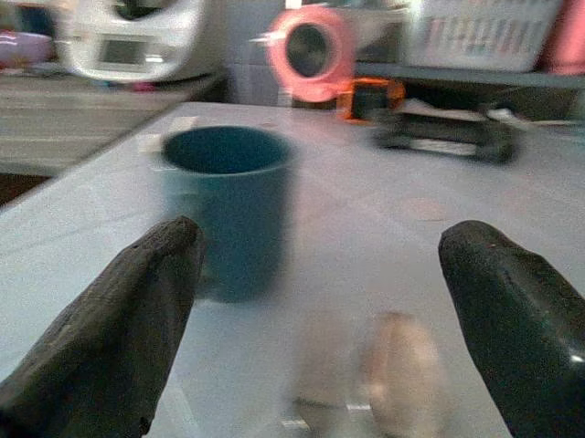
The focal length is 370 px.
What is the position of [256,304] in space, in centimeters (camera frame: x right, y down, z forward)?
(-2.1, 5.4, 22.0)

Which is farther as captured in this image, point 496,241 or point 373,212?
point 373,212

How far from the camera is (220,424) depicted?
0.155 metres

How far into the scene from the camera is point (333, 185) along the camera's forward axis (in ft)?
1.223

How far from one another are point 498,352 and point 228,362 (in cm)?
14.0

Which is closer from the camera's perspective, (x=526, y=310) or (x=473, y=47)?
(x=526, y=310)

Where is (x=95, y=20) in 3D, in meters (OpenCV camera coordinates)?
(-0.412, -0.410, 0.770)

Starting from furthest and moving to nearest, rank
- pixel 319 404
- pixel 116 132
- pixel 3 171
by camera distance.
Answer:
pixel 116 132, pixel 3 171, pixel 319 404

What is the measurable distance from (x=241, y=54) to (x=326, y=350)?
85.4cm

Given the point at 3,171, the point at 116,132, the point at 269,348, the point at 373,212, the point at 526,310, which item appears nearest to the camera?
the point at 526,310

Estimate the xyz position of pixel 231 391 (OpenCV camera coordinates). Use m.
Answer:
(-0.028, 0.082, 0.169)

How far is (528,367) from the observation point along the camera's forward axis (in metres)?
0.064

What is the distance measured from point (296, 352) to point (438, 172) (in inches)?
12.18

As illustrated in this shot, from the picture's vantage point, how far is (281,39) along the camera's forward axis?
0.590 meters

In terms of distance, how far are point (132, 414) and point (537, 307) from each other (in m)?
0.072

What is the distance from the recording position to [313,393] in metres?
0.167

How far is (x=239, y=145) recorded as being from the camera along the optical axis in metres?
0.232

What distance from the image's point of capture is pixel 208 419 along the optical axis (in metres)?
0.157

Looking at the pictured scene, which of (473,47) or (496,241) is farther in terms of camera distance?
(473,47)

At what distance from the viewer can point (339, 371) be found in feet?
0.581

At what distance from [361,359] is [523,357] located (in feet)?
0.418

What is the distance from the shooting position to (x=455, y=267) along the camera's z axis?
9.2 centimetres

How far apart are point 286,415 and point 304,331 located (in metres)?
0.050
